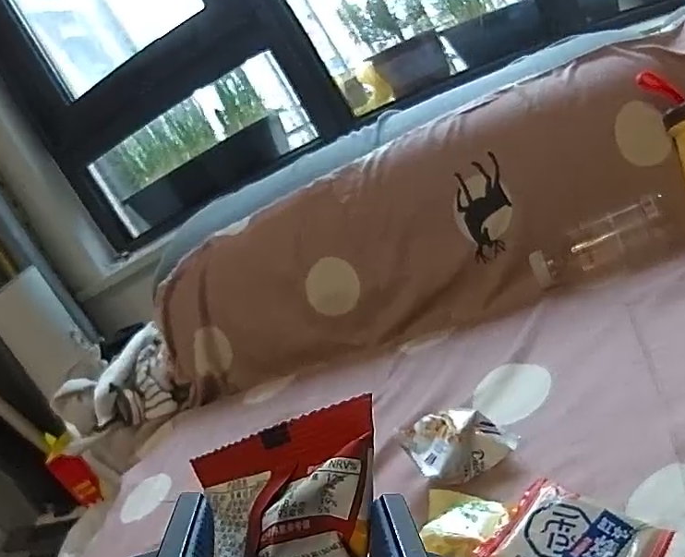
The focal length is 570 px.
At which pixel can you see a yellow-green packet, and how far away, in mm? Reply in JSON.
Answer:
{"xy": [464, 526], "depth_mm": 313}

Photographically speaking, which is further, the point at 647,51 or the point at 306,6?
the point at 306,6

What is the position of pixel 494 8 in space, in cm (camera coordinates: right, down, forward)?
(35.7, -63.1, 118.8)

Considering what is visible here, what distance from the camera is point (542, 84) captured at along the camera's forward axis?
607mm

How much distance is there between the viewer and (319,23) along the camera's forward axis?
124.5 centimetres

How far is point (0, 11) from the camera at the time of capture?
119.3 cm

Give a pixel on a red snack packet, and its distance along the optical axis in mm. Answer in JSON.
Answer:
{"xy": [294, 545], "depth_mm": 106}

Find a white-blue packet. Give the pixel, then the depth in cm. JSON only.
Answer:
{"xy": [575, 550], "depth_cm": 26.8}

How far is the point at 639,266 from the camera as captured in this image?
0.511 meters

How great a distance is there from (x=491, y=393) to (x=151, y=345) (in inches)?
20.87

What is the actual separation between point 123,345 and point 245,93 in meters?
0.750

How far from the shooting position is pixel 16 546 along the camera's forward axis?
1.387 m

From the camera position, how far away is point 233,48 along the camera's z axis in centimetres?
121.8

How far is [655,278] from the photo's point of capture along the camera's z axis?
0.479 meters

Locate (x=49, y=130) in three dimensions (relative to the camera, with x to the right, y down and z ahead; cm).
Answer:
(-75.2, -41.4, 132.7)

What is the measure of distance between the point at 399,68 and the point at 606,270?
2.981 feet

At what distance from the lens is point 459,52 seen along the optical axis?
1.271 metres

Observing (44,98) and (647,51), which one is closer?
(647,51)

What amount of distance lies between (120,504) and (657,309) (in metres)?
0.586

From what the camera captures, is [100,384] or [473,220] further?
[100,384]

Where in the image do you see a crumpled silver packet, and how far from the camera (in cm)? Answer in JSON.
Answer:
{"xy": [455, 443], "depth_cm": 37.4}
